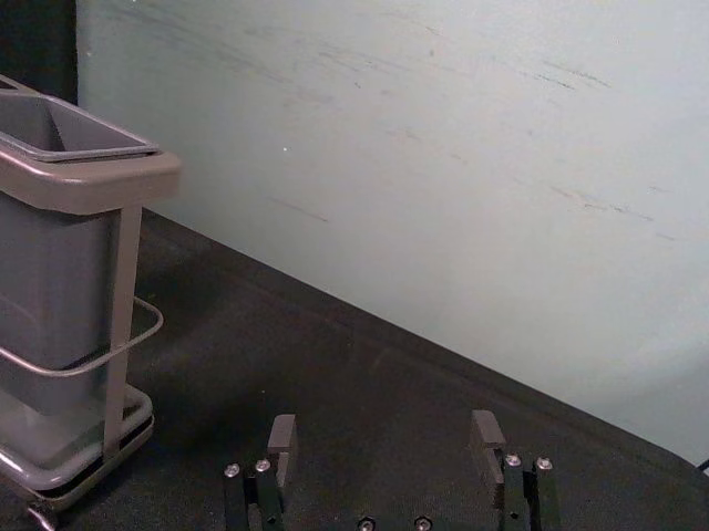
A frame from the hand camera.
Give the 3D distance separating pixel [317, 211] and pixel [640, 99].
48.6cm
Is it pixel [99, 466] or pixel [281, 339] that's farther from the camera?
pixel [281, 339]
Give me the depth of pixel [495, 25].
57.1cm
